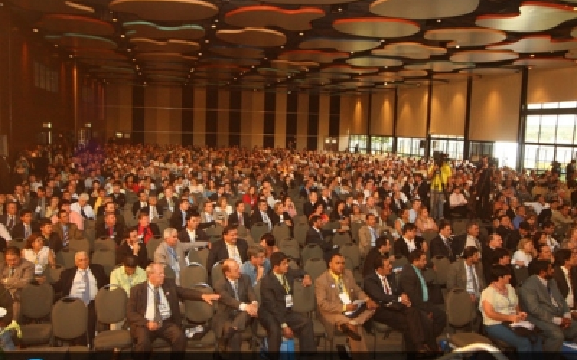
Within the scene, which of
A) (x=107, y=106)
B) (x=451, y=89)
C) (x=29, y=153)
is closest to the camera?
(x=29, y=153)

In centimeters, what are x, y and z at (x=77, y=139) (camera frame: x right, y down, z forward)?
(-1197, -231, 2917)

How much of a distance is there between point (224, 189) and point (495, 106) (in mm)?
17585

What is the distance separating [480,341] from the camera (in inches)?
210

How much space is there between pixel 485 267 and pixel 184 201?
5.70 m

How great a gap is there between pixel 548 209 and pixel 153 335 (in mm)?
9974

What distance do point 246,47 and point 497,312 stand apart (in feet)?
52.4

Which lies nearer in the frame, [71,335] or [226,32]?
[71,335]

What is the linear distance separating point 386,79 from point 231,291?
85.3 ft

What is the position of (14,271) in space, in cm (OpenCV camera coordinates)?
(-341, 114, 639)

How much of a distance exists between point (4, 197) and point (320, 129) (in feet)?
120

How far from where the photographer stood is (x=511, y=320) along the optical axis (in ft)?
19.1

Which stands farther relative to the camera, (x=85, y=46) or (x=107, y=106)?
(x=107, y=106)

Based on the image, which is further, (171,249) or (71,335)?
(171,249)

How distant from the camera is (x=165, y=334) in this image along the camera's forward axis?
5.43 meters

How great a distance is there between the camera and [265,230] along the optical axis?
9922 mm

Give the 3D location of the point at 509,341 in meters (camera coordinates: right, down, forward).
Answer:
(2.47, 1.81, 5.74)

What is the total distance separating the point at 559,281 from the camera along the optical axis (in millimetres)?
6922

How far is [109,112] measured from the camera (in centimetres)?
4266

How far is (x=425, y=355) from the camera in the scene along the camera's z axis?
6.00m

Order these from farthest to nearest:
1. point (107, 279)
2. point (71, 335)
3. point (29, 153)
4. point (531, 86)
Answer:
point (531, 86)
point (29, 153)
point (107, 279)
point (71, 335)

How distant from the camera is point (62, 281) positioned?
244 inches

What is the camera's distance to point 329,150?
46.2m
